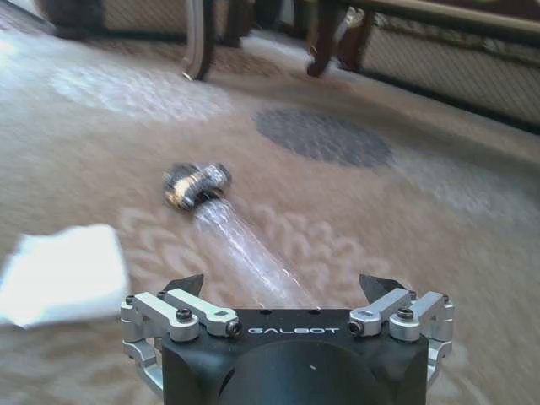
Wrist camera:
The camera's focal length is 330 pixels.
Tell me the width of the wrapper at (196,185) in the real world. Give it in inches. Roughly is fine.
About 4 in across.

Estimate the distance that separates the wrapper at (196,185) and the paper at (63,270). Give it in inches. Roughly is fine.
Looks like 8 in.

From where the camera stands, is the paper at (63,270) or the wrapper at (196,185) closer?
That's the paper.

